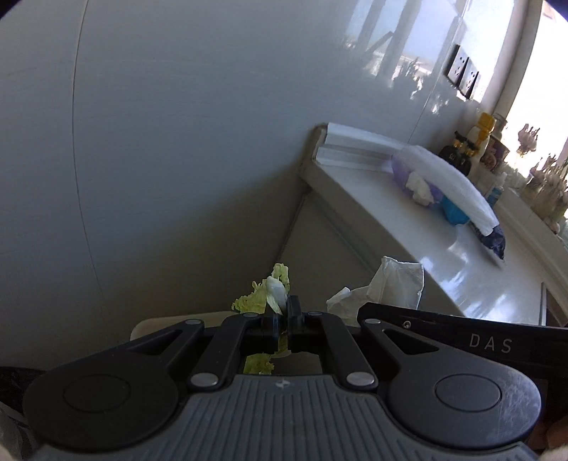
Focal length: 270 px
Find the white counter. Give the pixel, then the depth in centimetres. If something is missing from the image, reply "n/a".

(x=408, y=227), 22.4 cm

